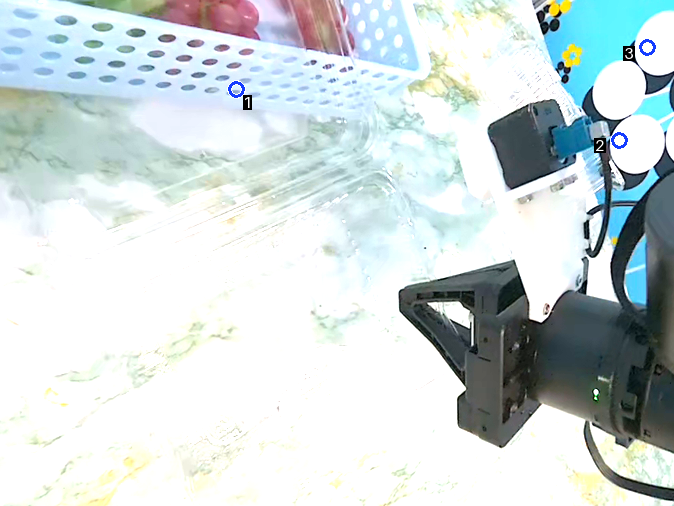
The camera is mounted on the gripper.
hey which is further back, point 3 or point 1 Point 3
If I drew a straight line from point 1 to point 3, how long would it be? 62.6cm
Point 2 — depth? 74.0cm
